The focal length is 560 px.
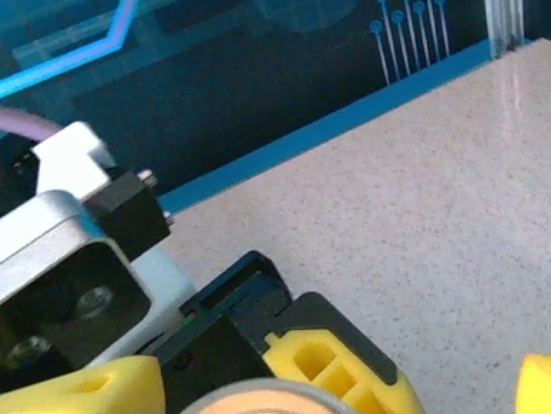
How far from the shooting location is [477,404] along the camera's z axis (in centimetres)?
40.7

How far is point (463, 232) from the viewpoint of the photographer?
1.772ft

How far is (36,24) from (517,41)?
0.68m

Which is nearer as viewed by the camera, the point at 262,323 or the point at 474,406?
the point at 262,323

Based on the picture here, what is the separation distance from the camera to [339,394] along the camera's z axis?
0.15 metres

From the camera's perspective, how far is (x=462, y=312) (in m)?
0.47

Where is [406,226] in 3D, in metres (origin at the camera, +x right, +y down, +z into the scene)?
(0.137, 0.021, 0.573)

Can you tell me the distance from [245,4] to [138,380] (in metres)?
0.66

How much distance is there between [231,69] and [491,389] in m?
0.50

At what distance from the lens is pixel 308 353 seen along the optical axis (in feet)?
0.54

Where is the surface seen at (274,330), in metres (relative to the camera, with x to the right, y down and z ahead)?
(0.000, 0.037, 0.169)

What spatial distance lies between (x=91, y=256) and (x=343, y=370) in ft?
0.24

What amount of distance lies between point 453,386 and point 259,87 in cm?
47.4

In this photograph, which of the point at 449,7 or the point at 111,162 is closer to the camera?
the point at 111,162

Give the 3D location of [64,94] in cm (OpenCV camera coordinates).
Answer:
(-24.5, -13.3, 67.2)

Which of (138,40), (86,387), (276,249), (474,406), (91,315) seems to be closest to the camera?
(86,387)

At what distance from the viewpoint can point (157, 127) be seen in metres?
0.73

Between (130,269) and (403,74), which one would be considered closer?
(130,269)

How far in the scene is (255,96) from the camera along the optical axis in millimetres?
759

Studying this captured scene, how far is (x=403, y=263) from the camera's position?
536 millimetres

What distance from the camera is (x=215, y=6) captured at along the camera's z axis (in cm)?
67.8

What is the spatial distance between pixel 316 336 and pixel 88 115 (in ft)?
1.97

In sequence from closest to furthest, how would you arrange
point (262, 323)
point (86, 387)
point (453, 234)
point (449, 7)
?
point (86, 387)
point (262, 323)
point (453, 234)
point (449, 7)
